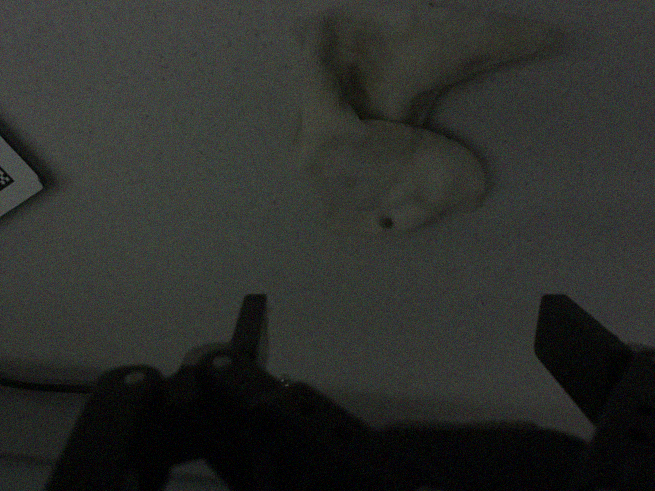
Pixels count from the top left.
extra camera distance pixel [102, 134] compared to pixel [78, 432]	329 millimeters.
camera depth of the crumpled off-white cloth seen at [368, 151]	365 millimeters.
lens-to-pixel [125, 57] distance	379 millimeters.
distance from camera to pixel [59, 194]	458 millimeters.
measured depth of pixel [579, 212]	431 millimeters.
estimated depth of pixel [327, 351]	569 millimeters.
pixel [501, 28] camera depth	314 millimeters.
